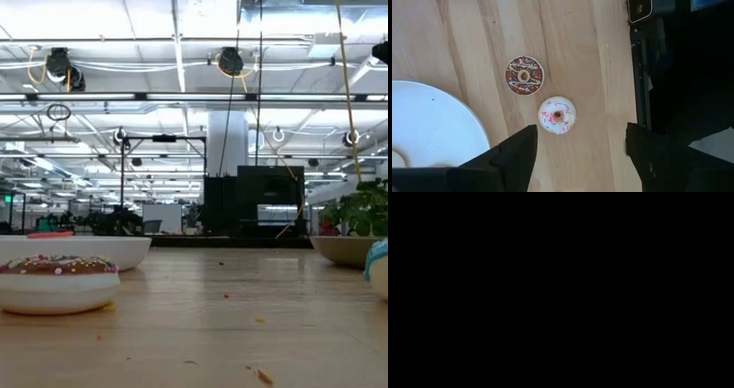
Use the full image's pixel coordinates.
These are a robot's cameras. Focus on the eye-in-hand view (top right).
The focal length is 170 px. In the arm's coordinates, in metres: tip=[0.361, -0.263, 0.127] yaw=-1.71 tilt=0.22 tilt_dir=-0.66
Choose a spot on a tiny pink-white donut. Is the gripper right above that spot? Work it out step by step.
Tiny pink-white donut: pixel (558, 114)
Going straight down, the gripper lands at: (563, 98)
Offset right in the image ≈ -0.006 m
Offset up in the image ≈ -0.022 m
Image right, in the arm's axes = (cos(yaw), sin(yaw)) = (cos(-1.71), sin(-1.71)) = (-0.139, -0.990)
Image up, in the arm's axes = (-sin(yaw), cos(yaw)) = (0.990, -0.139)
Move = offset right × image right + offset up × image up = -0.006 × (-0.139, -0.990) + (-0.022) × (0.990, -0.139) = (-0.021, 0.009) m
Target = tip + move = (0.361, -0.263) + (-0.021, 0.009) = (0.340, -0.254) m
Distance to move = √((-0.021)² + 0.009²) = 0.023 m
Lined up (within 0.02 m)? 0.023 ≥ 0.02, so no
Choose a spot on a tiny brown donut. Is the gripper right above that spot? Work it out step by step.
Tiny brown donut: pixel (524, 76)
Going straight down, the gripper lands at: (563, 98)
Offset right in the image ≈ -0.046 m
Offset up in the image ≈ 0.029 m
Image right, in the arm's axes = (cos(yaw), sin(yaw)) = (cos(-1.71), sin(-1.71)) = (-0.139, -0.990)
Image up, in the arm's axes = (-sin(yaw), cos(yaw)) = (0.990, -0.139)
Move = offset right × image right + offset up × image up = -0.046 × (-0.139, -0.990) + 0.029 × (0.990, -0.139) = (0.035, 0.042) m
Target = tip + move = (0.361, -0.263) + (0.035, 0.042) = (0.396, -0.221) m
Distance to move = √(0.035² + 0.042²) = 0.055 m
Lined up (within 0.02 m)? 0.055 ≥ 0.02, so no
